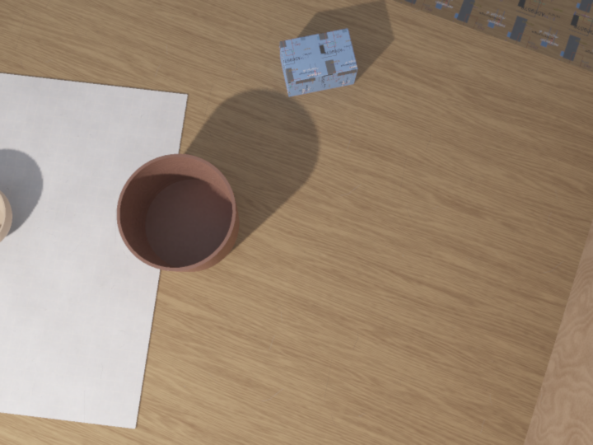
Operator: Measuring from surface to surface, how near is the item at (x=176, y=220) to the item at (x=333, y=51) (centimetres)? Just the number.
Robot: 15
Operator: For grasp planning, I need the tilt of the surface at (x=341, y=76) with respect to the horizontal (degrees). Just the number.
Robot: 89
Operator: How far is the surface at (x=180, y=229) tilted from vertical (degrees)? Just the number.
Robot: 90
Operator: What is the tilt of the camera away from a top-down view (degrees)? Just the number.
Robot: 9
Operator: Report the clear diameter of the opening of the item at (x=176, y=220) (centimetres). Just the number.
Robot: 13
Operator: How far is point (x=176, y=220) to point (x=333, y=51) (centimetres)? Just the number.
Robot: 30
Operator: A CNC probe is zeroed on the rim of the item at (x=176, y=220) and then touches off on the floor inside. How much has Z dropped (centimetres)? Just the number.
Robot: 9
